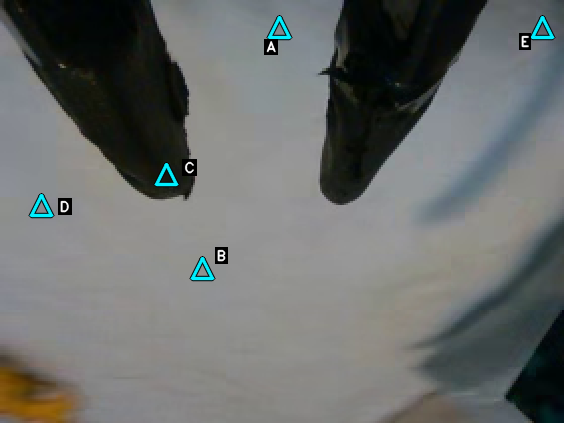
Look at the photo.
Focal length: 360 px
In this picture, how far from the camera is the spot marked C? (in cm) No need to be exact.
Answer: 9 centimeters
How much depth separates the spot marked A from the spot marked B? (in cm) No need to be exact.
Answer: 17 centimeters
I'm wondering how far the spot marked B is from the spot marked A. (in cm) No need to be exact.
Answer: 27 centimeters
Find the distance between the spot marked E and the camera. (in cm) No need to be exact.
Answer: 30 centimeters
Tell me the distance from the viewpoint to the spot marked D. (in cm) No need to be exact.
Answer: 33 centimeters
